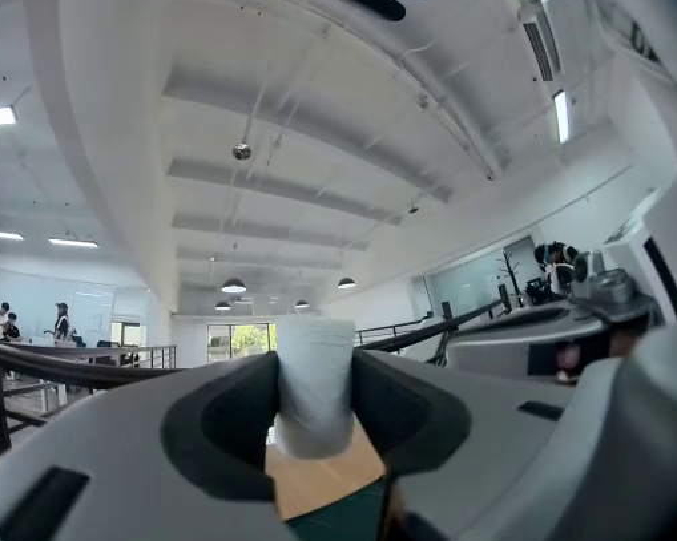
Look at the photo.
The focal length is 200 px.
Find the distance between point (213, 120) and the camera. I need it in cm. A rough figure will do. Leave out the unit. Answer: 180
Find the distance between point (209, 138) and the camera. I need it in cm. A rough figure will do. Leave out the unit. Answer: 204
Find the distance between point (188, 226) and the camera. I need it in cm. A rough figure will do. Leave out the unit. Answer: 345
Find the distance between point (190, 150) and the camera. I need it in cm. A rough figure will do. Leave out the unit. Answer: 211
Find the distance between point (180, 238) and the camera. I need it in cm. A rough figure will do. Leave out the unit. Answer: 382
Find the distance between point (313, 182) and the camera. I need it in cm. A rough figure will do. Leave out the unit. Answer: 340
